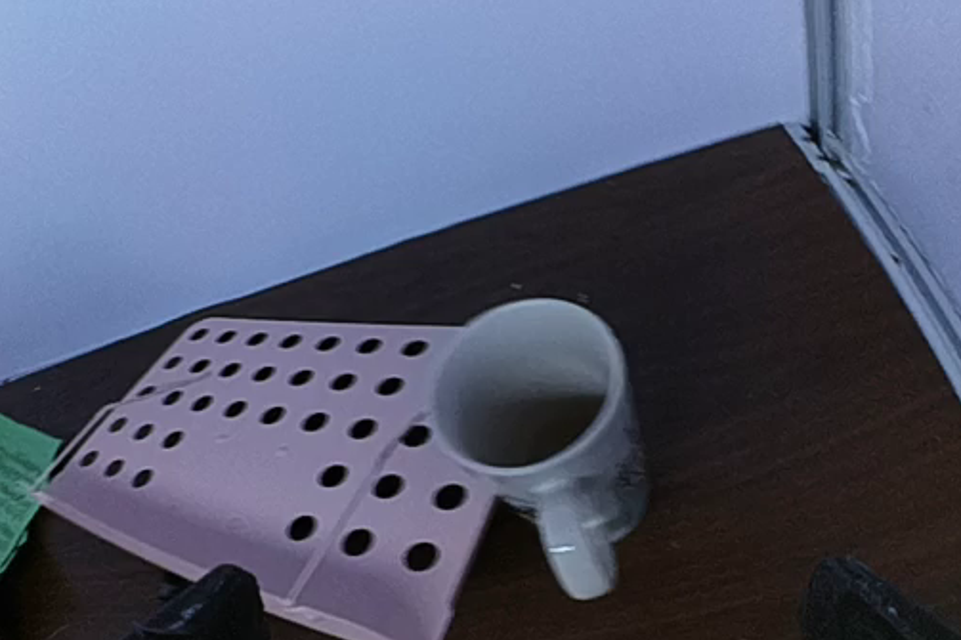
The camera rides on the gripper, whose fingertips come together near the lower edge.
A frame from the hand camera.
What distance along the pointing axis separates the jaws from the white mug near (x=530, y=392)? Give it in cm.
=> The white mug near (x=530, y=392): 22.3 centimetres.
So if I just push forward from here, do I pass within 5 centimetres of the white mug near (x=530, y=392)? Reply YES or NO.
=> NO.
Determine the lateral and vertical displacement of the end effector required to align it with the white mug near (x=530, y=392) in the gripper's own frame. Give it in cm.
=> It's 0.1 centimetres right and 11.1 centimetres down.
